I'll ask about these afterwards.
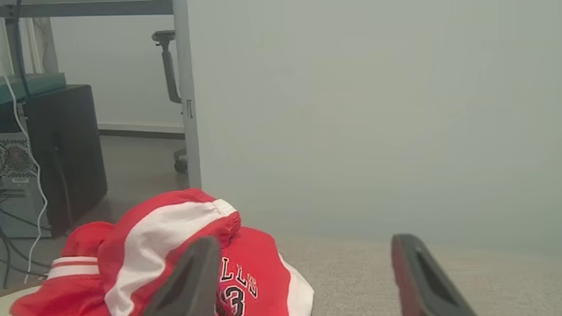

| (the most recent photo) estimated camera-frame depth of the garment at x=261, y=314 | 30.5 cm |
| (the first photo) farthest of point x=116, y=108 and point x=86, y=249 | point x=116, y=108 |
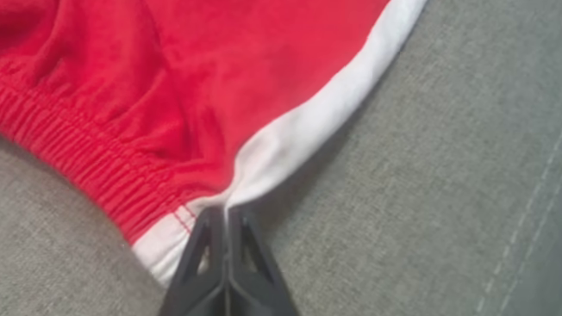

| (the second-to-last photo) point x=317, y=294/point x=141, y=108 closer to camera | point x=317, y=294 |
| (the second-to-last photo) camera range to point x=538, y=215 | 76.1 cm |
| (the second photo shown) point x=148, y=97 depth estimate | 12.7 cm |
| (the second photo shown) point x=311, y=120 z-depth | 13.0 cm |
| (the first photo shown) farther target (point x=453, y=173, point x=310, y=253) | point x=453, y=173 |
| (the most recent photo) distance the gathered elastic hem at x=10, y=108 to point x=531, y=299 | 16.3 cm |
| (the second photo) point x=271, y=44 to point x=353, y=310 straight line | 9.0 cm |
